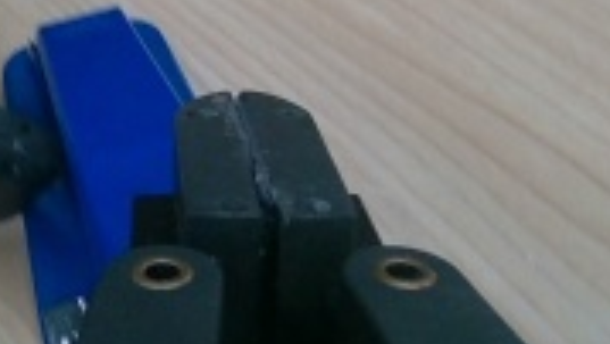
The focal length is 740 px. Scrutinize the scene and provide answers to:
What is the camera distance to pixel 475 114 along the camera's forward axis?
219mm

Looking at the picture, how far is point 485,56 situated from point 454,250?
0.069 metres

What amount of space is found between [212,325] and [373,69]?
0.556ft

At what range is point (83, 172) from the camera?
148 mm

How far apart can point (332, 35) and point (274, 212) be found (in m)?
0.159

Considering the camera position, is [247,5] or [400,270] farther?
[247,5]

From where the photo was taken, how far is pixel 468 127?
0.711ft

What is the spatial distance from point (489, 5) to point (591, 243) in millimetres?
85

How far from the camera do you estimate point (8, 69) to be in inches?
7.84

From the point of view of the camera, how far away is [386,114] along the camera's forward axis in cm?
21.6

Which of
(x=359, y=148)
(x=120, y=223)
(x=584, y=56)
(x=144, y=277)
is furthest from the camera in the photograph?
(x=584, y=56)

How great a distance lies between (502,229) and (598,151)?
0.040m

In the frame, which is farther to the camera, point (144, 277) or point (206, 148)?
point (206, 148)

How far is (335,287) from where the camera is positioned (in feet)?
0.255

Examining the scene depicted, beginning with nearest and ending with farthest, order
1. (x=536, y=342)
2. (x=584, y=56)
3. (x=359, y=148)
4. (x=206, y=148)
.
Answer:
(x=206, y=148) → (x=536, y=342) → (x=359, y=148) → (x=584, y=56)

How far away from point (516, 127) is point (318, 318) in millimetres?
151

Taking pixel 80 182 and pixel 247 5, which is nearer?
pixel 80 182

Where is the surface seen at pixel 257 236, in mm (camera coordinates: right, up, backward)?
(-5, -7, -79)

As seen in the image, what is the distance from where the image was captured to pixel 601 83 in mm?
230

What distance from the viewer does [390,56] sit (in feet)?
0.753

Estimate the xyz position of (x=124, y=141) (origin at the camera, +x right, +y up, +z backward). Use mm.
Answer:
(-38, 6, -154)

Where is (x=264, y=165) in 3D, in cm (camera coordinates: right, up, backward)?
(-0.5, 0.1, -8.6)

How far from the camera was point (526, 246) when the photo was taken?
19.7 cm
